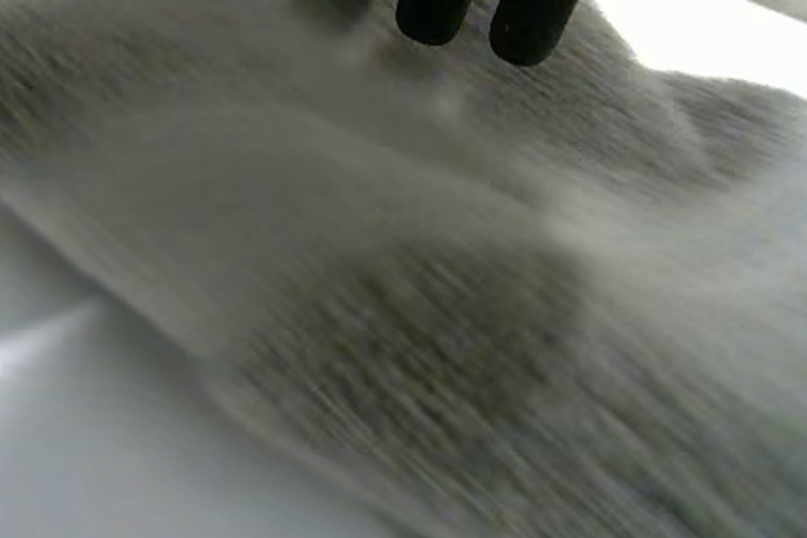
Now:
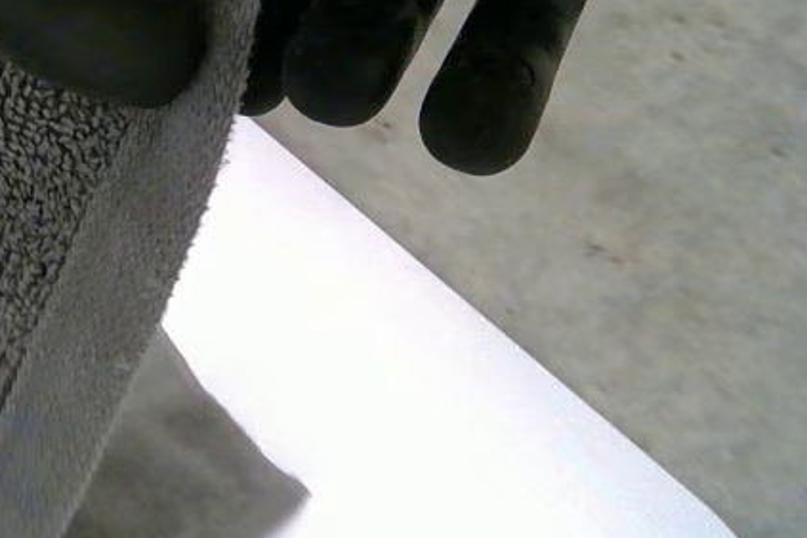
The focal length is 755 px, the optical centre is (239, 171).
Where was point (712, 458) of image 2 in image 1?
out of view
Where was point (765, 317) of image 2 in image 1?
out of view
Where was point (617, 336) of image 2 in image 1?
out of view
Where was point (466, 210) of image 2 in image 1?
out of view
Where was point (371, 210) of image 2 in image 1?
out of view
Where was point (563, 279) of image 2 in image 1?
out of view
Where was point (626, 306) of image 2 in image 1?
out of view
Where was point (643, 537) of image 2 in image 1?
out of view
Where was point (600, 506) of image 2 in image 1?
out of view
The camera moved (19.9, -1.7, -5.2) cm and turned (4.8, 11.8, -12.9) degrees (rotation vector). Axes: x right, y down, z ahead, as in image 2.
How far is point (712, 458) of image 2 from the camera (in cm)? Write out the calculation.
In image 1: out of view, so can't triangulate
Depth ≈ 59.8 cm
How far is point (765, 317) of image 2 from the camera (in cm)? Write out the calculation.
In image 1: out of view, so can't triangulate
Depth ≈ 56.7 cm
